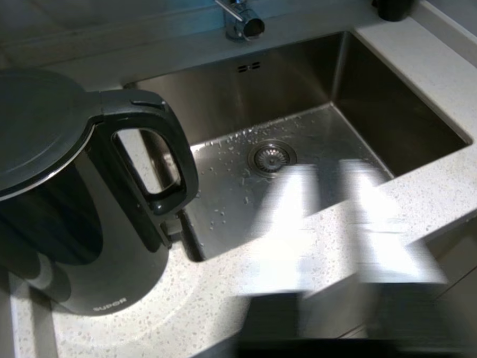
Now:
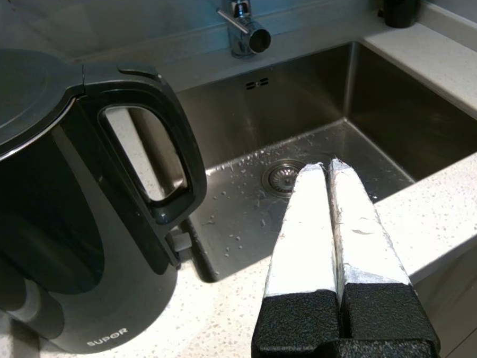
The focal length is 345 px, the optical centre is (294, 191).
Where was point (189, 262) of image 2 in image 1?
[179, 243]
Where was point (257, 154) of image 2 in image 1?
[245, 132]
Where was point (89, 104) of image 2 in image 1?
[105, 128]
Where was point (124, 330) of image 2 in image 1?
[124, 299]
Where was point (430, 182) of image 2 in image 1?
[395, 184]
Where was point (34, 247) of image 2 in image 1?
[59, 241]
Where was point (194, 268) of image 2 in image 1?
[183, 248]
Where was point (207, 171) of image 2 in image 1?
[196, 146]
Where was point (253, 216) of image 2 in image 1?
[238, 192]
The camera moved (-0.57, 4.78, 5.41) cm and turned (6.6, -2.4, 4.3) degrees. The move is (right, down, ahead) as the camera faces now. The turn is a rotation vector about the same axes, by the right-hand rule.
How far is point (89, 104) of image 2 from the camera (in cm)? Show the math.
Match in image 1: (105, 128)
Lens distortion: small
Without the rotation = (105, 128) rotated by (-6.6, 2.4, -4.3) degrees = (123, 183)
Disparity in y = 183 - 104 = 79 px
Pixels from centre = 183 - 191 = -8 px
Depth = (focal length * move down - pixels from centre * move ahead) / disparity = (345 * 4.78 - (-8) * 5.41) / 79 = (1649.1 - (-43.28)) / 79 = 1692.38 / 79 = 21.4 cm
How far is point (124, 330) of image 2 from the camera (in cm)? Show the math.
Match in image 1: (124, 299)
Lens distortion: small
Without the rotation = (124, 299) rotated by (-6.6, 2.4, -4.3) degrees = (145, 354)
Disparity in y = 354 - 330 = 24 px
Pixels from centre = 354 - 191 = 163 px
Depth = (focal length * move down - pixels from centre * move ahead) / disparity = (345 * 4.78 - 163 * 5.41) / 24 = (1649.1 - 881.83) / 24 = 767.27 / 24 = 32.0 cm
